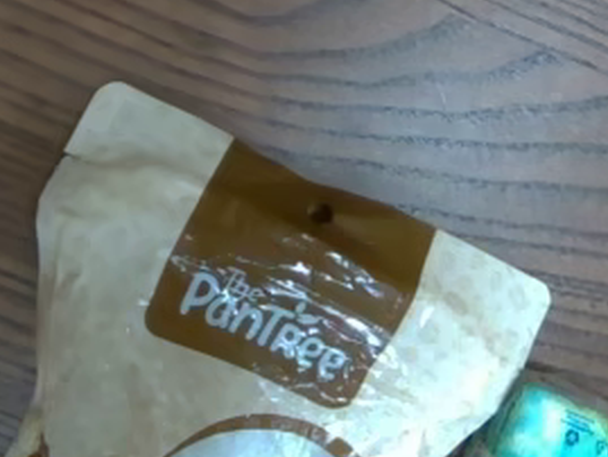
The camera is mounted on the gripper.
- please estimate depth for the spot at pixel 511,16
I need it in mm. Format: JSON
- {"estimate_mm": 232}
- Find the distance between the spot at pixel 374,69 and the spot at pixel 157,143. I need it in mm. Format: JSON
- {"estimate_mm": 72}
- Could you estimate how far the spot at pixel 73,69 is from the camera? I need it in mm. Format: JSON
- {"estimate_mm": 225}
